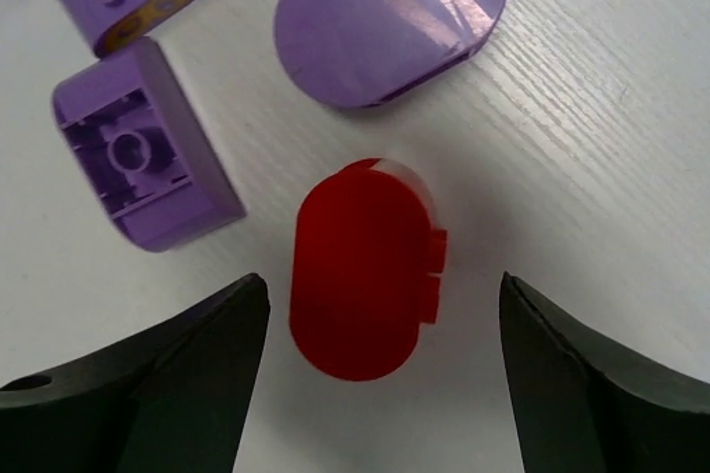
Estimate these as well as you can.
Which way, left or right, would the plain purple lego seen at x=125, y=118 travel in the picture if someone kicked it straight at the red lego seen at x=369, y=250?
Right.
Would it be false to say the red lego seen at x=369, y=250 is to the right of the plain purple lego seen at x=125, y=118 from the camera's view?
No.
